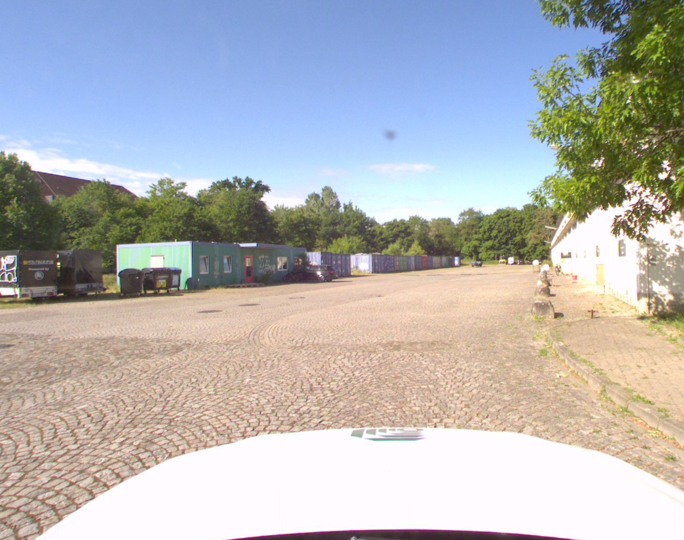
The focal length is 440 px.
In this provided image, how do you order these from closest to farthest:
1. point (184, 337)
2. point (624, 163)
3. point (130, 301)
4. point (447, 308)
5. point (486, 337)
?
1. point (624, 163)
2. point (486, 337)
3. point (184, 337)
4. point (447, 308)
5. point (130, 301)

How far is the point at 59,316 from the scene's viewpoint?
52.5 feet

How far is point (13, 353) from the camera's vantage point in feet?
28.8

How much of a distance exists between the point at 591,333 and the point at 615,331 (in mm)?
477

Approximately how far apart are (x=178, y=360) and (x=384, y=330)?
4224 millimetres

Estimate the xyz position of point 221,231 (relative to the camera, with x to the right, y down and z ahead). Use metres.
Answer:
(-15.55, -4.99, 60.10)

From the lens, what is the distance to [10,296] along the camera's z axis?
20604mm

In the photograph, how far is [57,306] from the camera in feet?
65.2

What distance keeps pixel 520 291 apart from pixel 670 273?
9741mm

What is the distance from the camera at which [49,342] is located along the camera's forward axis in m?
10.4

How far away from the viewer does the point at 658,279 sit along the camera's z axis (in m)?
8.90

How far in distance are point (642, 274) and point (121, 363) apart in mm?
10194

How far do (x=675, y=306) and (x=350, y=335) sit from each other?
6.88 metres

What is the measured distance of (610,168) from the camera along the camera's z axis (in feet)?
21.6

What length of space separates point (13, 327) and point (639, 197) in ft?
50.8

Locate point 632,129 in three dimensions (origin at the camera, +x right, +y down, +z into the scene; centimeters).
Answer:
(355, -169, 508)

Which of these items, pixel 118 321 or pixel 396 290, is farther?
pixel 396 290

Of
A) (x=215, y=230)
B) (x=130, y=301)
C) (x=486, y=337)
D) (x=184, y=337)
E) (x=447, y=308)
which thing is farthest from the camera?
(x=215, y=230)

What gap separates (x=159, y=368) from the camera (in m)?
7.07

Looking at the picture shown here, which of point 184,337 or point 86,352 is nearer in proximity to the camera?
point 86,352

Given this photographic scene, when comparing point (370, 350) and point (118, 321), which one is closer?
point (370, 350)

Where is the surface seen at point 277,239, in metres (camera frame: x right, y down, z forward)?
(-10.21, -5.06, 73.78)

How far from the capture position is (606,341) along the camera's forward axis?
6.84 metres
